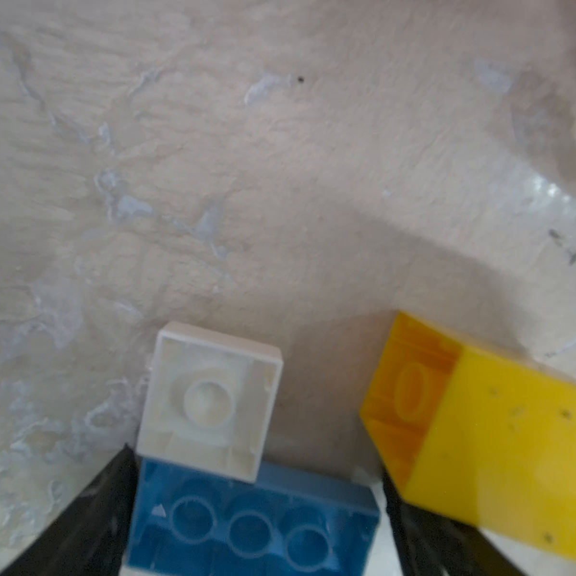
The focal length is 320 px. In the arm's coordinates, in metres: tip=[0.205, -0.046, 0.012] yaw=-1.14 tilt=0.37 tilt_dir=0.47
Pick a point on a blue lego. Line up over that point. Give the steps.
Blue lego: at (288, 524)
Going straight down, the gripper lands at: (255, 463)
Offset right in the picture ≈ 0.009 m
Offset up in the picture ≈ -0.009 m
Picture right, in the arm's axes = (cos(yaw), sin(yaw)) = (cos(-1.14), sin(-1.14)) = (0.418, -0.909)
Picture up, in the arm's axes = (-sin(yaw), cos(yaw)) = (0.909, 0.418)
Move = offset right × picture right + offset up × picture up = 0.009 × (0.418, -0.909) + (-0.009) × (0.909, 0.418) = (-0.004, -0.012) m
New position = tip + move = (0.205, -0.046) + (-0.004, -0.012) = (0.201, -0.058) m
Length of the move = √((-0.004)² + (-0.012)²) = 0.013 m
Lined up already (within 0.02 m)? 0.013 < 0.02, so yes
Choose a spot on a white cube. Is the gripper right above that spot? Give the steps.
White cube: at (214, 380)
Going straight down, the gripper lands at: (255, 463)
Offset right in the picture ≈ -0.009 m
Offset up in the picture ≈ 0.027 m
Picture right, in the arm's axes = (cos(yaw), sin(yaw)) = (cos(-1.14), sin(-1.14)) = (0.418, -0.909)
Picture up, in the arm's axes = (-sin(yaw), cos(yaw)) = (0.909, 0.418)
Move = offset right × picture right + offset up × picture up = -0.009 × (0.418, -0.909) + 0.027 × (0.909, 0.418) = (0.021, 0.019) m
New position = tip + move = (0.205, -0.046) + (0.021, 0.019) = (0.226, -0.027) m
Length of the move = √(0.021² + 0.019²) = 0.028 m
Lined up (within 0.02 m)? 0.028 ≥ 0.02, so no
